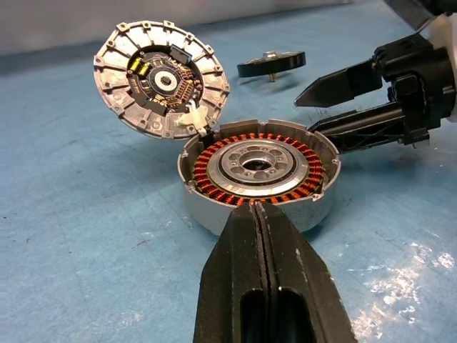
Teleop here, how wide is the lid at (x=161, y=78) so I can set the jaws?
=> It's about 89 mm across.
